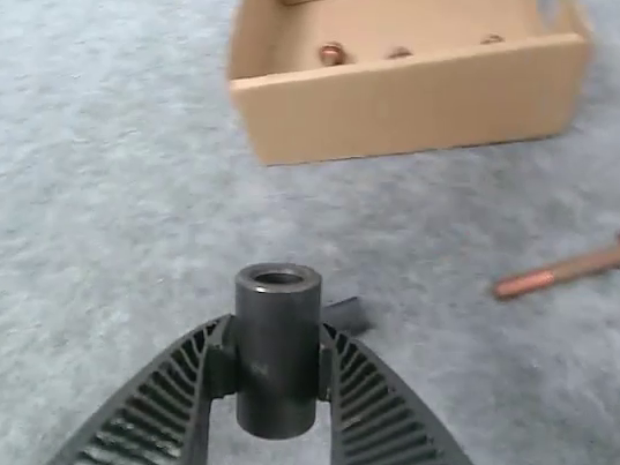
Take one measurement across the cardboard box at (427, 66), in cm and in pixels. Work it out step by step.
Physical span: about 19.7 cm
Opposite edges: (229, 66), (584, 66)
Apparent span = 584 - 229 = 355 px
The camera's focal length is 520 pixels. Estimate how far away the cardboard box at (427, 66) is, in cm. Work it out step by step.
Distance = focal length * physical span / apparent span = 520 * 19.7 / 355 = 28.9 cm
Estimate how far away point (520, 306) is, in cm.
25.9
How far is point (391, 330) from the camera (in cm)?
26.6
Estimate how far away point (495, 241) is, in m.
0.281
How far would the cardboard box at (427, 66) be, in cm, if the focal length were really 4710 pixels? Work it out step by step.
Distance = focal length * physical span / apparent span = 4710 * 19.7 / 355 = 261.4 cm
